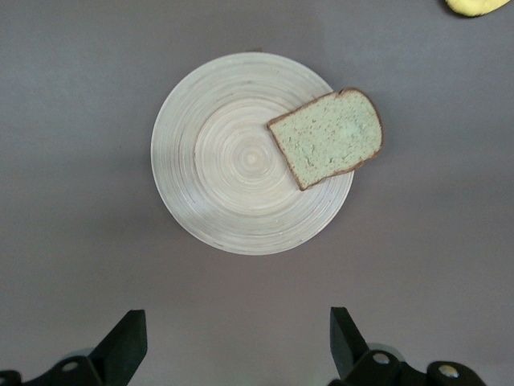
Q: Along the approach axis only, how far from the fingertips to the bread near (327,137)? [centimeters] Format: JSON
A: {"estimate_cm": 28.2}
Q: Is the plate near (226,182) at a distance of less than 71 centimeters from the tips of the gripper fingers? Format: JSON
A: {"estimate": true}
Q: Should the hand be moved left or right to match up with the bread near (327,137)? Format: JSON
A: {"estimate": "right"}
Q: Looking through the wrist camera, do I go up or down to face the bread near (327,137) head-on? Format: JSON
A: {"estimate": "up"}
